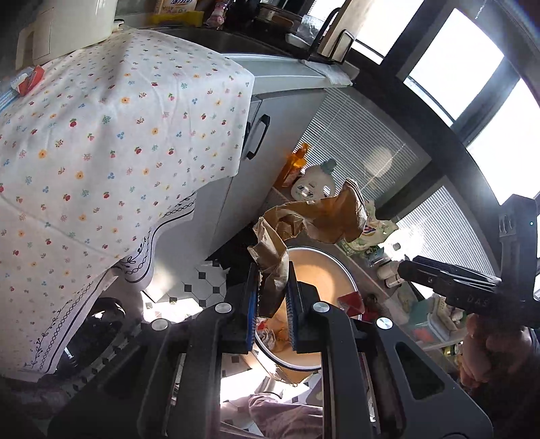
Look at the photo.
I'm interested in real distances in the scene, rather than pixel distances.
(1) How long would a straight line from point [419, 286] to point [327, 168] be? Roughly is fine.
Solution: approx. 80 centimetres
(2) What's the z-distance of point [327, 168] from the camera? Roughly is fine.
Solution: approx. 77 centimetres
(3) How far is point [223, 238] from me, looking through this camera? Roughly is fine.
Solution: approx. 91 centimetres
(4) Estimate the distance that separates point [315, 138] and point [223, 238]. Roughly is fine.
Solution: approx. 59 centimetres
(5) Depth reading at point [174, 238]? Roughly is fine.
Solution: approx. 48 centimetres
